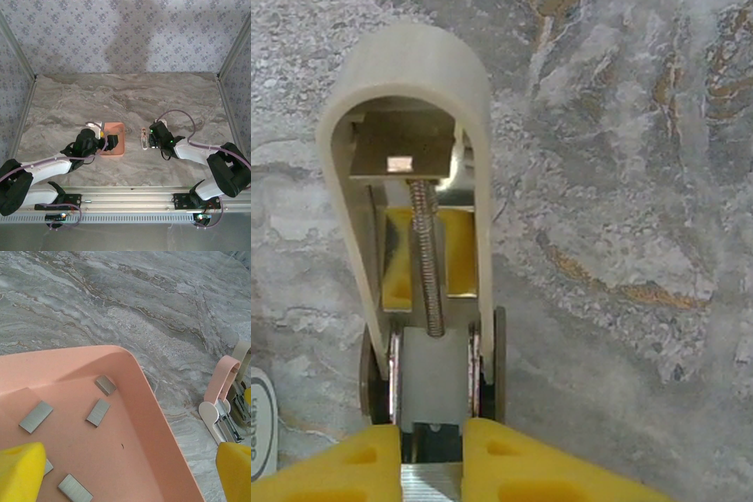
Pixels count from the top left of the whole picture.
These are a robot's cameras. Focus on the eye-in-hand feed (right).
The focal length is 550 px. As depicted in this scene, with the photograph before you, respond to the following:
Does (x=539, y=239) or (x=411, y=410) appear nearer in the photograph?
(x=411, y=410)

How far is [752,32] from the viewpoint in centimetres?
14.1

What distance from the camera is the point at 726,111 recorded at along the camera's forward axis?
137 millimetres

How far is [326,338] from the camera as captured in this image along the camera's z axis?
12.5 centimetres

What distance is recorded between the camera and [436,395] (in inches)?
3.87

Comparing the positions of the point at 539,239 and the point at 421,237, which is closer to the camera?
the point at 421,237

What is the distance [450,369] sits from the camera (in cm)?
9.8

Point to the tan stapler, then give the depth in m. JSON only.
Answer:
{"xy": [402, 120], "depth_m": 0.069}

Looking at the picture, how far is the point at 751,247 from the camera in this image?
5.14 inches

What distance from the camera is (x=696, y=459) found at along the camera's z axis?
121mm

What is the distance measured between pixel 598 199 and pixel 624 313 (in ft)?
0.09

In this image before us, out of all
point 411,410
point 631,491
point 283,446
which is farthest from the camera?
point 283,446

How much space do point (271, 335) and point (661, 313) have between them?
0.295 feet

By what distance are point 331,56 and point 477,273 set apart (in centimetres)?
8.7

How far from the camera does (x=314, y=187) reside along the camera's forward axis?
0.434 feet

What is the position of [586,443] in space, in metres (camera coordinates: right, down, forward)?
(0.018, 0.042, 0.122)

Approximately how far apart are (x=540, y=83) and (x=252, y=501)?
111 millimetres

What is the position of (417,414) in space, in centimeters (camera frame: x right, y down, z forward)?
(-1.5, 2.9, 9.8)
